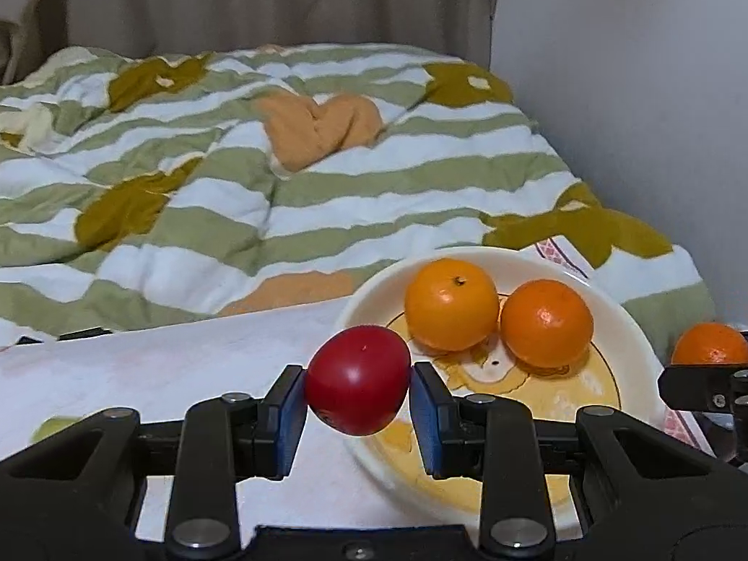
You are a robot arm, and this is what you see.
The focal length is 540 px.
Operator: From the camera, how far is the plate at (619,372)?
Robot: 31.3cm.
Operator: From the camera, how far is the small orange fruit at (450,298)?
Robot: 31.2cm.
Operator: Report the point-to-point distance between the plate at (619,372) and the small orange fruit at (450,298).
Robot: 12.3cm.
Operator: width of the small orange fruit at (450,298)?
Robot: 5.7cm.
